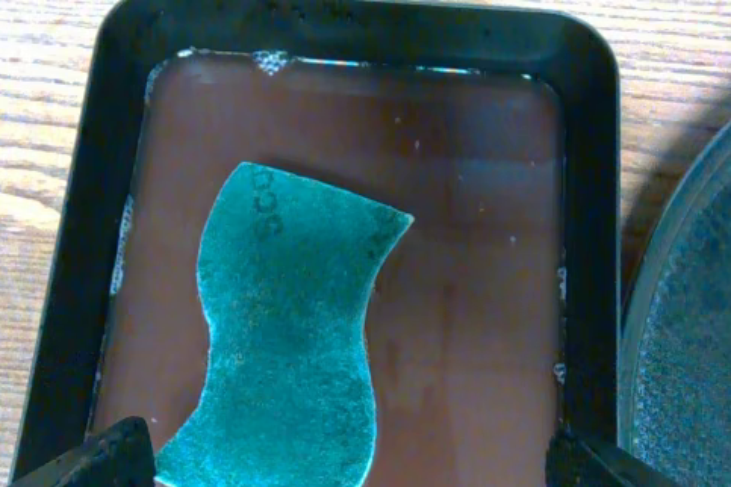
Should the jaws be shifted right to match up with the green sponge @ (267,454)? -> No
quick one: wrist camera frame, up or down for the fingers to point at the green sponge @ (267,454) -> Down
